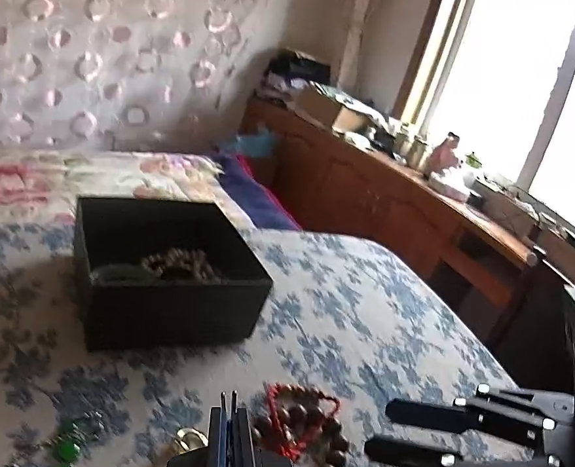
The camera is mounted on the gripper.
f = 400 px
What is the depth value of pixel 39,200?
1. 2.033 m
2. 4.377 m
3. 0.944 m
3. 0.944 m

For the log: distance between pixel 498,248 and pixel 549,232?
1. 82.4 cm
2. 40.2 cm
2. 40.2 cm

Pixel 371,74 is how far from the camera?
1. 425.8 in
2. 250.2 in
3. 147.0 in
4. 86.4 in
4. 86.4 in

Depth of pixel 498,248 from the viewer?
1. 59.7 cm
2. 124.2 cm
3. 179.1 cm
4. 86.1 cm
2. 124.2 cm

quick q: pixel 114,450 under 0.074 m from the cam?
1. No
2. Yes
1. No

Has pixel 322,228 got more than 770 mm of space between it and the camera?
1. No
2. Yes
2. Yes

